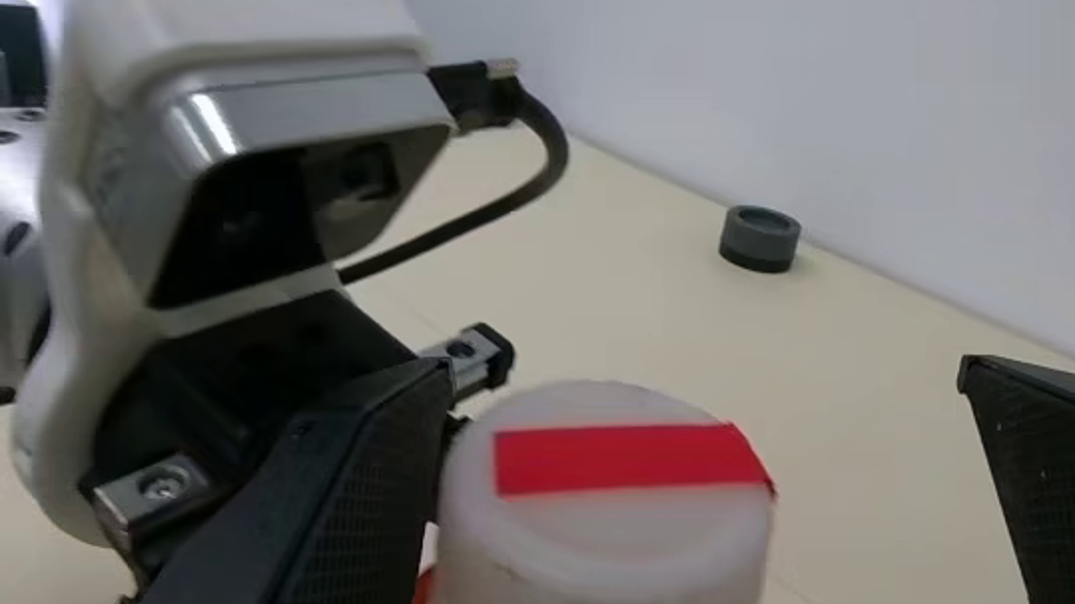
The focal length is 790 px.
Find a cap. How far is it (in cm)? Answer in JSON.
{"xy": [601, 557], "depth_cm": 8.7}
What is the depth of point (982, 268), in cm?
61.6
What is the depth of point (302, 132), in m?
0.100
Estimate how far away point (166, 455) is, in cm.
12.6
